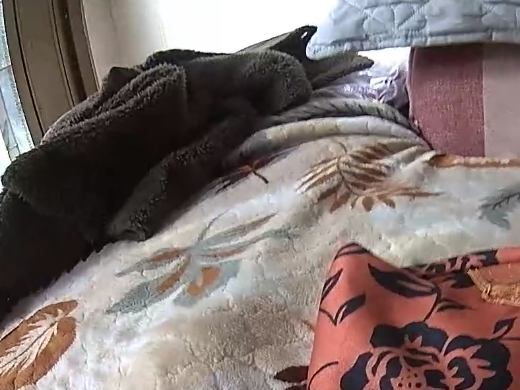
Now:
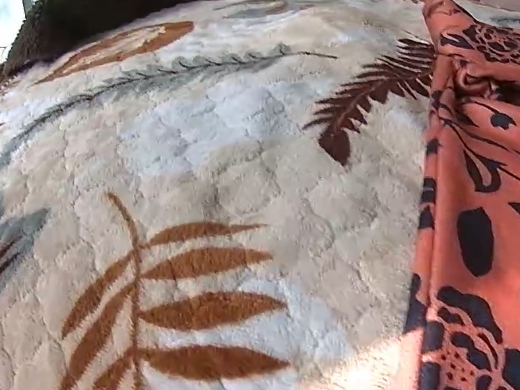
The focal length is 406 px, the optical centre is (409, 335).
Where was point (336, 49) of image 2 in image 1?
out of view
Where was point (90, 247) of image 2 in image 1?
out of view
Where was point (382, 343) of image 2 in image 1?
out of view
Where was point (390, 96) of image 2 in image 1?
out of view
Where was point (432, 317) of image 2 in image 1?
out of view
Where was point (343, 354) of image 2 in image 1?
out of view
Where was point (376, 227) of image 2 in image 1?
out of view
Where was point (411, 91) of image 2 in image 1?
out of view
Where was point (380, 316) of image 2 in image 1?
out of view
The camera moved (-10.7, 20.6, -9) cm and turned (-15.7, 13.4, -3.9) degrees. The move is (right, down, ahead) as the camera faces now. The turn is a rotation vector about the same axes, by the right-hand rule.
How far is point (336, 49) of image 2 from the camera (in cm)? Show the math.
In image 1: out of view, so can't triangulate
Depth by eye ≈ 23.0 cm
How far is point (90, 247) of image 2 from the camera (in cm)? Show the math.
In image 1: out of view, so can't triangulate
Depth by eye ≈ 12.6 cm
